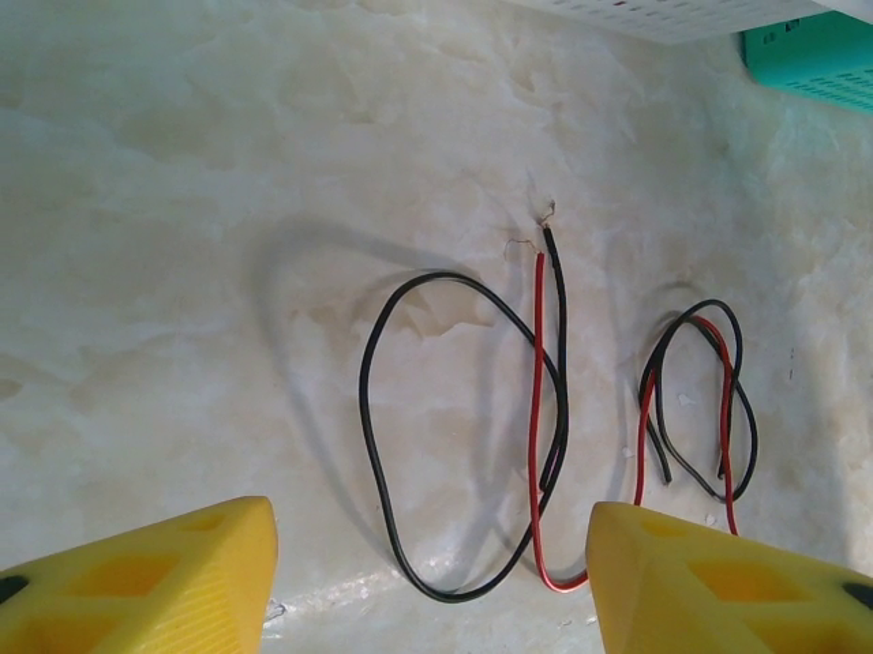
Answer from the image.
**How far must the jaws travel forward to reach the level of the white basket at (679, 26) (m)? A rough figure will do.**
0.22 metres

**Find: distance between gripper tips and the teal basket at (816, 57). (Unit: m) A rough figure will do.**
0.35 metres

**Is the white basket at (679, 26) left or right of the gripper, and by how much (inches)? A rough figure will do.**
right 5 inches

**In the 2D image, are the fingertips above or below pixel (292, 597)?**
above

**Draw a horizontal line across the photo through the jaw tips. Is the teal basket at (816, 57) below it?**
no

